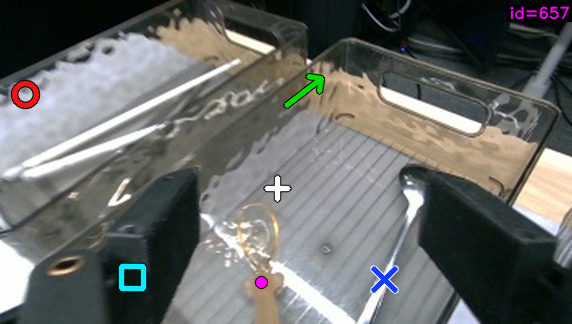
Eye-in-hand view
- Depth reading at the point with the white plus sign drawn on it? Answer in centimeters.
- 27.7 cm
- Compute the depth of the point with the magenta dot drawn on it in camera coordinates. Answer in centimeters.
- 21.6 cm
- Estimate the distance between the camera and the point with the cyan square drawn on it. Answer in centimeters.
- 7.0 cm
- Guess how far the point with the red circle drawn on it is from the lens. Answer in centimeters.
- 28.4 cm
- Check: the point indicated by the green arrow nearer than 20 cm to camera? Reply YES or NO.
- NO
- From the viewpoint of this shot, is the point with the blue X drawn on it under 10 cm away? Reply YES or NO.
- NO
